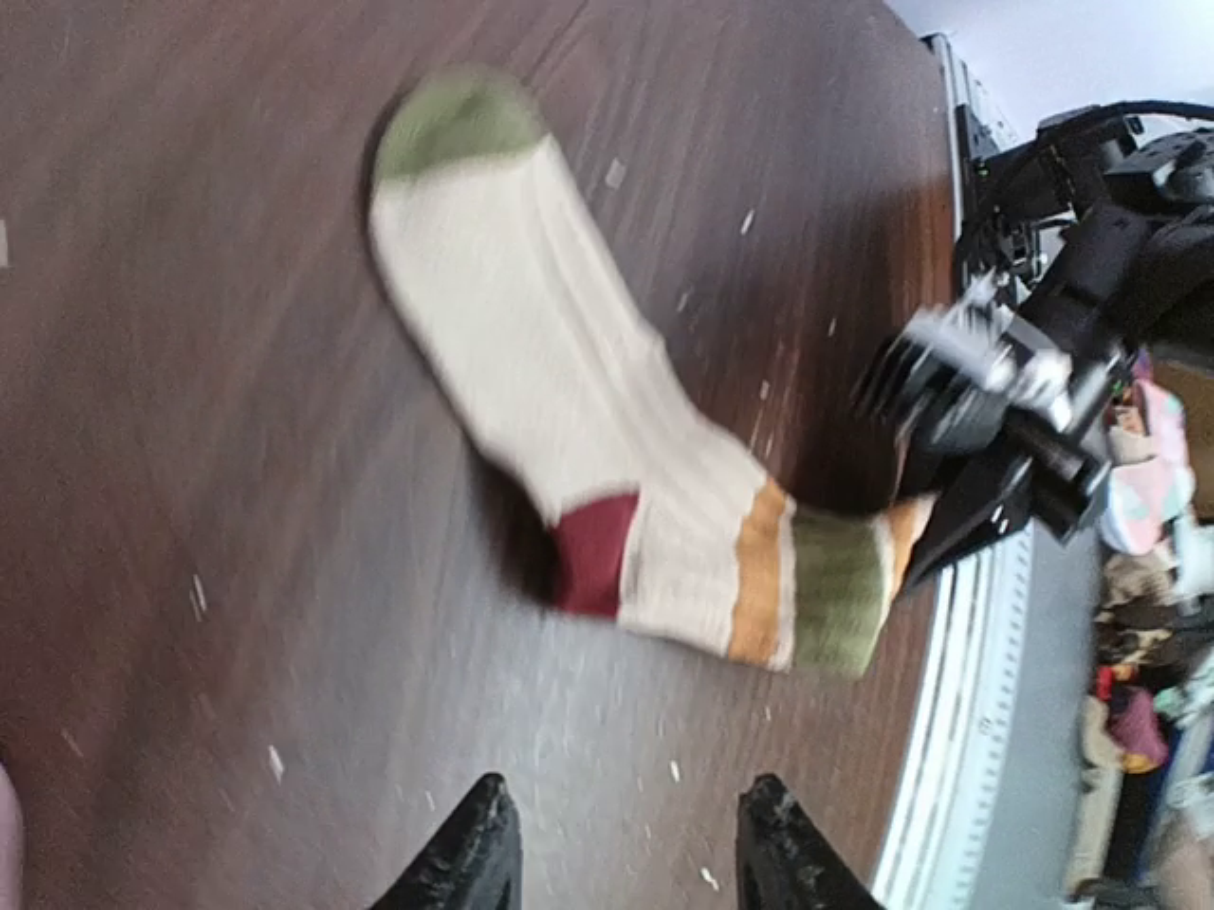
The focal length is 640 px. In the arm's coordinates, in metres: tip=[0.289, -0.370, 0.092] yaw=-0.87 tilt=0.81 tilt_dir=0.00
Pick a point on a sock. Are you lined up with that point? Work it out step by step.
Sock: pixel (685, 545)
Going straight down, the gripper lands at: (449, 704)
Gap right in the picture ≈ 0.082 m
Gap up in the picture ≈ 0.049 m
Picture right, in the arm's axes = (cos(yaw), sin(yaw)) = (cos(-0.87), sin(-0.87)) = (0.645, -0.764)
Picture up, in the arm's axes = (-sin(yaw), cos(yaw)) = (0.764, 0.645)
Move = gap right * picture right + gap up * picture up = 0.082 * (0.645, -0.764) + 0.049 * (0.764, 0.645) = (0.090, -0.031) m
Target = tip + move = (0.289, -0.370) + (0.090, -0.031) = (0.379, -0.401) m
Length of the move = sqrt(0.090^2 + (-0.031)^2) = 0.095 m
Lined up (within 0.02 m)? 0.095 >= 0.02, so no
